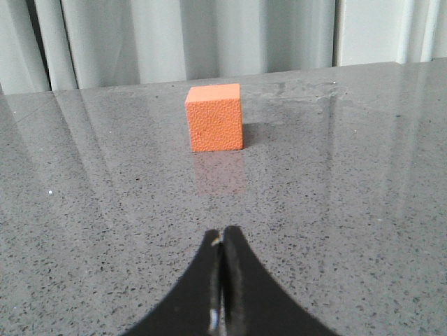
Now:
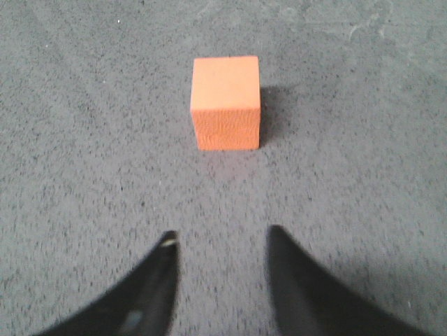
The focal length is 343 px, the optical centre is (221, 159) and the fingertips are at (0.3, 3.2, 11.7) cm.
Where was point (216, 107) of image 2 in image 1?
[205, 100]
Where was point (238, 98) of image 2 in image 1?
[223, 95]
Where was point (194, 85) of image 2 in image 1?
[189, 94]
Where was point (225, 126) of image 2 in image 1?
[213, 120]
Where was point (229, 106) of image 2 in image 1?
[216, 98]
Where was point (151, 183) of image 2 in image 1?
[147, 169]
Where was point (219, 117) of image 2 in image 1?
[208, 108]
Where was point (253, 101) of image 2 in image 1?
[234, 95]
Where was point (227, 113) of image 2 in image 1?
[214, 103]
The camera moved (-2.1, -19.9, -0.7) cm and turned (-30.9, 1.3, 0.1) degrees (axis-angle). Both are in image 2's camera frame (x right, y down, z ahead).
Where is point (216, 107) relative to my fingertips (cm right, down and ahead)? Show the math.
In image 1: (205, 100)
Lens distortion: small
Without the rotation = (205, 100) rotated by (30.9, -1.3, -0.1) degrees = (191, -136)
Disparity in y = -136 - 107 = -243 px
Pixels from centre = -136 - 159 = -295 px
Depth = (focal length * move down - pixels from centre * move ahead) / disparity = (343 * (-19.9) - (-295) * (-0.7)) / (-243) = (-6825.7 - 206.5) / (-243) = -7032.2 / (-243) = 28.9 cm
Right of the camera = (x - centre x) * depth / focal length = (216 - 221) * 28.9 / 343 = -0.4 cm
Down from the camera = (y - centre y) * depth / focal length = (107 - 159) * 28.9 / 343 = -4.4 cm
Offset = (right, down, depth) - fingertips = (-0.4, -4.4, 28.9) - (0.3, 3.2, 11.7) = (-0.7, -7.6, 17.2) cm
Between the fingers? no
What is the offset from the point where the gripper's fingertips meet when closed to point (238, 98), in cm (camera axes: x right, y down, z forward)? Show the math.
In image 1: (223, 95)
Lens distortion: small
Without the rotation = (223, 95) rotated by (30.9, -1.3, -0.1) degrees = (214, -144)
Disparity in y = -144 - 98 = -242 px
Pixels from centre = -144 - 159 = -303 px
Depth = (focal length * move down - pixels from centre * move ahead) / disparity = (343 * (-19.9) - (-303) * (-0.7)) / (-242) = (-6825.7 - 212.1) / (-242) = -7037.8 / (-242) = 29.1 cm
Right of the camera = (x - centre x) * depth / focal length = (238 - 221) * 29.1 / 343 = 1.4 cm
Down from the camera = (y - centre y) * depth / focal length = (98 - 159) * 29.1 / 343 = -5.2 cm
Offset = (right, down, depth) - fingertips = (1.4, -5.2, 29.1) - (0.3, 3.2, 11.7) = (1.1, -8.4, 17.4) cm
Between the fingers? no
